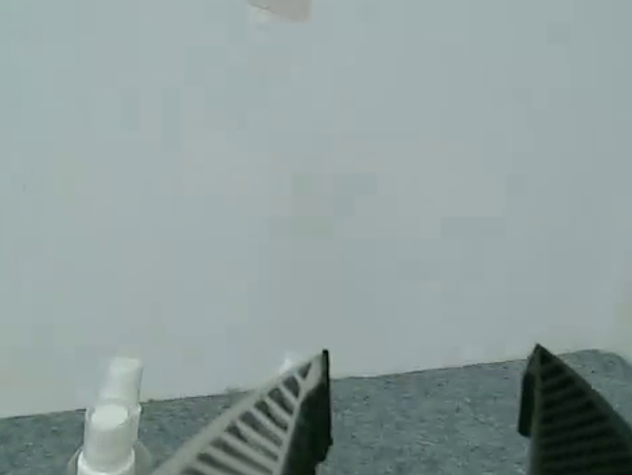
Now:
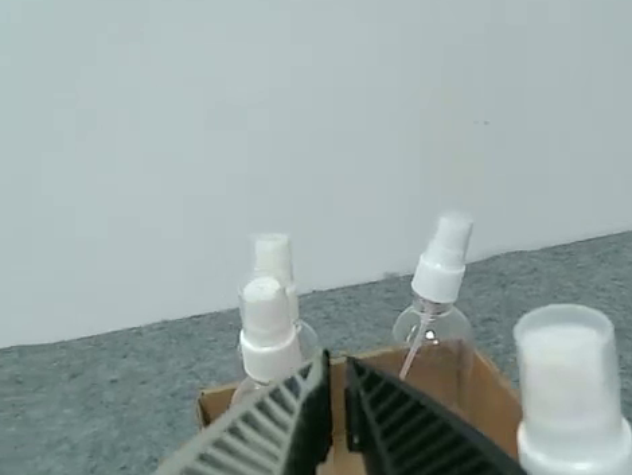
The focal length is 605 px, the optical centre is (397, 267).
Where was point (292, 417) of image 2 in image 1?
on the gripper
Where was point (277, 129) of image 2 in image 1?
[139, 243]
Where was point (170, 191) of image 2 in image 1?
[13, 288]
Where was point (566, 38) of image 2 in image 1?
[412, 201]
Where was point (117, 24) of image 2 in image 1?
out of view
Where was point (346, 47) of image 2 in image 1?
[219, 181]
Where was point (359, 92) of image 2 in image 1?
[225, 220]
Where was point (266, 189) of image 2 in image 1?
[118, 296]
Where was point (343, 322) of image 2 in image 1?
[175, 435]
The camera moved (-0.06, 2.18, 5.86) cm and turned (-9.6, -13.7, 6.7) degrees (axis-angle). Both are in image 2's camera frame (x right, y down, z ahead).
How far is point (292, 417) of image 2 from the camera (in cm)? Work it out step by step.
Same point in image 1: it moves with the camera, so can't triangulate
Estimated depth ~ 10.2 cm
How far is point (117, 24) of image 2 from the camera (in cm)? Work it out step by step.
Same point in image 1: out of view, so can't triangulate
Estimated depth ~ 47.0 cm
